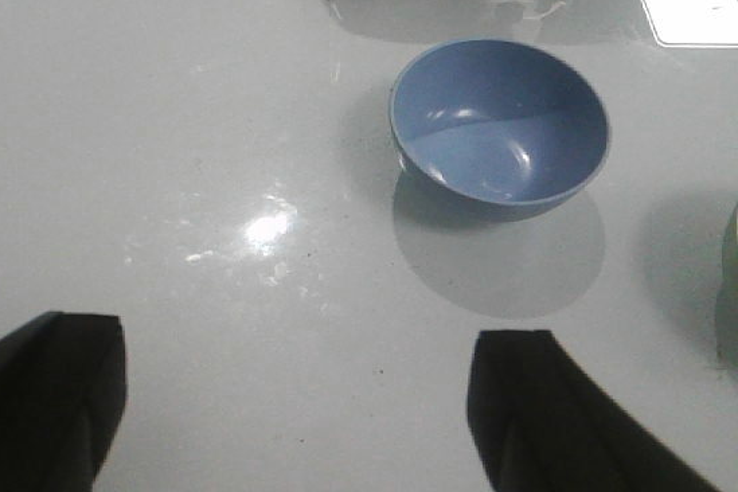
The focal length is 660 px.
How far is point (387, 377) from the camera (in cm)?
37.4
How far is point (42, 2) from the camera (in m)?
0.540
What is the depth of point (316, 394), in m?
0.369
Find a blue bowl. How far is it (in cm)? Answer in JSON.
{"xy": [498, 120], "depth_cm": 46.4}
